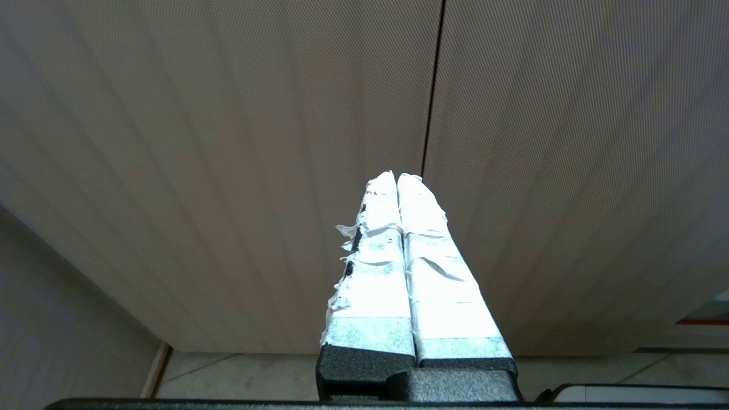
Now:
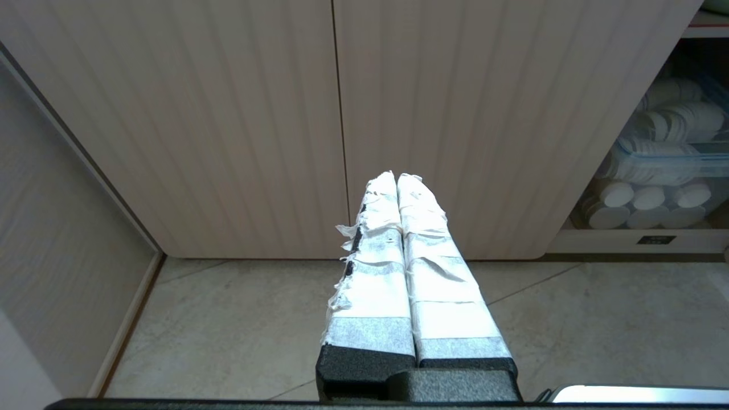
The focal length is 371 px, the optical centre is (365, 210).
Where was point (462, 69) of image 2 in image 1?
[599, 187]
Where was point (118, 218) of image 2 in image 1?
[116, 319]
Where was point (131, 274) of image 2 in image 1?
[132, 380]
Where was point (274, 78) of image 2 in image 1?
[330, 195]
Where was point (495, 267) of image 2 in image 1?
[565, 359]
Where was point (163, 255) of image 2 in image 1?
[169, 348]
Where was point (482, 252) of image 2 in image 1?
[556, 349]
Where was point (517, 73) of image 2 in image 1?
[676, 191]
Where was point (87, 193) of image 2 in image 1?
[76, 301]
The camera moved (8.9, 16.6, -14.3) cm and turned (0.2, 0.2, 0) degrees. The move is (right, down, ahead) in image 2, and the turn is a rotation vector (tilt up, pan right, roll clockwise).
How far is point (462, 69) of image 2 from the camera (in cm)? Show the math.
Same point in image 1: (599, 187)
Lens distortion: small
Corrected for the turn = (599, 187) rotated by (-0.2, -0.2, 0) degrees = (597, 188)
Disparity in x = 597 − 462 = 135 px
Pixels from centre = 597 − 365 = 232 px
Depth = (focal length × move right − pixels from centre × move ahead) ÷ disparity = (371 × 8.9 − 232 × (-14.3)) ÷ 135 = (3301.9 − (-3317.6)) ÷ 135 = 6619.5 ÷ 135 = 49.0 cm
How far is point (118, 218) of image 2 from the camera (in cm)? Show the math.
Same point in image 1: (116, 319)
Lens distortion: small
Corrected for the turn = (116, 319) rotated by (-0.2, -0.2, 0) degrees = (114, 321)
Disparity in y = 321 − 218 = 103 px
Pixels from centre = 321 − 210 = 111 px
Depth = (focal length × move down − pixels from centre × move ahead) ÷ disparity = (371 × 16.6 − 111 × (-14.3)) ÷ 103 = (6158.6 − (-1587.3)) ÷ 103 = 7745.9 ÷ 103 = 75.2 cm
